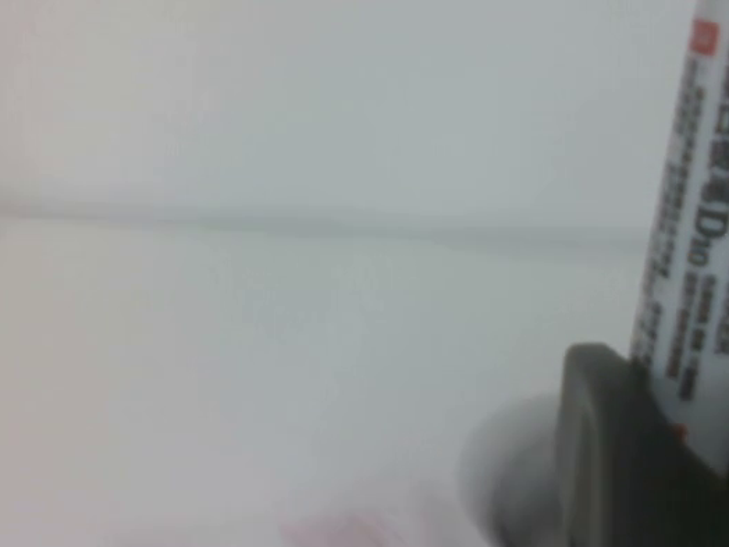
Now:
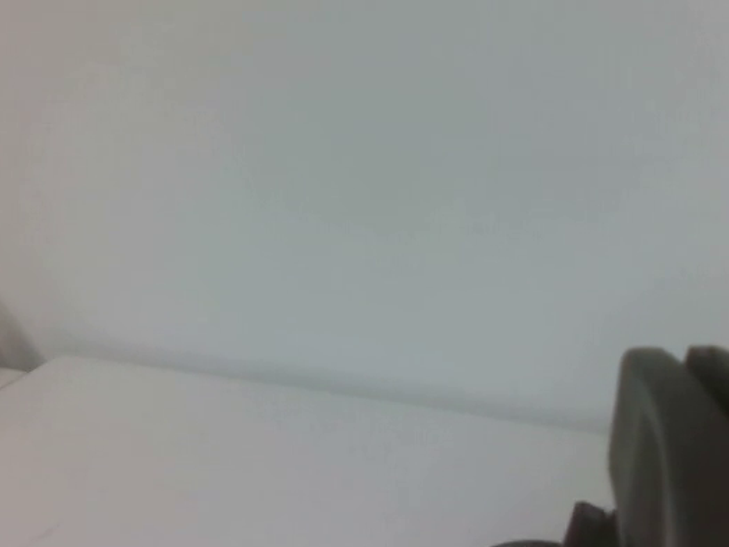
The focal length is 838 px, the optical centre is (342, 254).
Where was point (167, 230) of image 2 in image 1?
[85, 68]
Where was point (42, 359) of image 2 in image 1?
out of view
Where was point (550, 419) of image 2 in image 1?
[536, 238]
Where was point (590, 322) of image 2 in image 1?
[579, 128]
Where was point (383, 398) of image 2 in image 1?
[353, 234]
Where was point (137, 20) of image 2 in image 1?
out of view
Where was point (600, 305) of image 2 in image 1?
[590, 108]
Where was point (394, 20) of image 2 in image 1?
out of view
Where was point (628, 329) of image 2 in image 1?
[622, 131]
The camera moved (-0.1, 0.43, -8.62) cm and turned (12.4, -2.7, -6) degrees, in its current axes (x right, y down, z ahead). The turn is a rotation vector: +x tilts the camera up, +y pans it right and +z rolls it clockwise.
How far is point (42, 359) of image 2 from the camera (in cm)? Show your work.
In image 1: out of view, so can't triangulate
Depth by eye ≈ 105.2 cm
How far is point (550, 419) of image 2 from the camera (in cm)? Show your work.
In image 1: (536, 238)
Lens distortion: small
Without the rotation = (536, 238) rotated by (-12.4, 2.7, 6) degrees = (574, 446)
Shift in y = 446 - 419 = 27 px
Pixels from centre = 446 - 254 = 192 px
Depth = (focal length × move down - pixels from centre × move ahead) / shift = (838 × 0.43 - 192 × (-8.62)) / 27 = (360.34 - (-1655.04)) / 27 = 2015.38 / 27 = 74.6 cm
